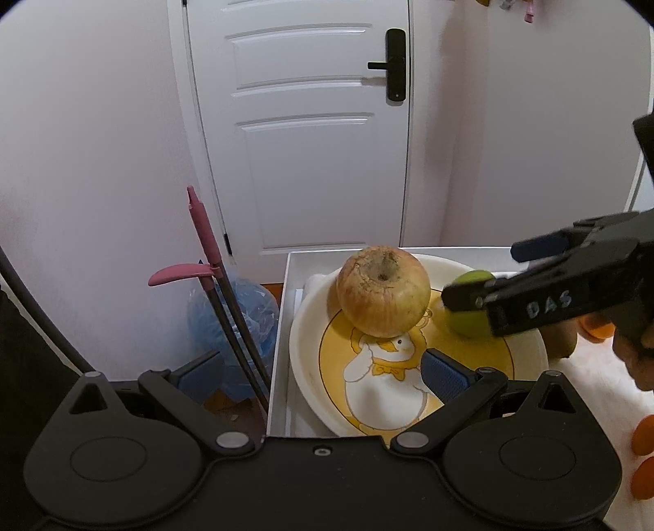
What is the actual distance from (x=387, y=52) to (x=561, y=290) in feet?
3.476

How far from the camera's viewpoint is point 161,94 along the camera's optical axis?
0.753 m

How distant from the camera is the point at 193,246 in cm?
109.8

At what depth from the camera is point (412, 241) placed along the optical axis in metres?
1.340

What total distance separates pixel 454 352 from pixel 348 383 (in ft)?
0.309

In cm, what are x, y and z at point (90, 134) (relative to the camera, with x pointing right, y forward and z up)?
(-52.6, 47.5, 33.7)

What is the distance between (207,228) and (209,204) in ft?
2.948

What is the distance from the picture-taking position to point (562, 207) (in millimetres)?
508

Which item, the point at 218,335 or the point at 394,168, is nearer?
the point at 218,335

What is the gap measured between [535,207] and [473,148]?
0.395 metres

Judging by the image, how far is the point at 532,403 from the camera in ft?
0.216

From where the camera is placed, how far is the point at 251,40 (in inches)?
30.50

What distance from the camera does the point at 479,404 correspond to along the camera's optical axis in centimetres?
7.3

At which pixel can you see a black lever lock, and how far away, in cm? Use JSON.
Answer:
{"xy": [395, 65], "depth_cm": 82.7}

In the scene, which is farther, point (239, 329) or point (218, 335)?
point (218, 335)

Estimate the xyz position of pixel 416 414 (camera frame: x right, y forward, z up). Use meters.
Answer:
(0.066, 0.196, -0.093)

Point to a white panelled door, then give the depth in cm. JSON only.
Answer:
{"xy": [303, 135], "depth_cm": 102.1}

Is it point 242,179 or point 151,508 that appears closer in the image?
point 151,508

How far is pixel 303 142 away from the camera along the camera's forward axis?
1039mm
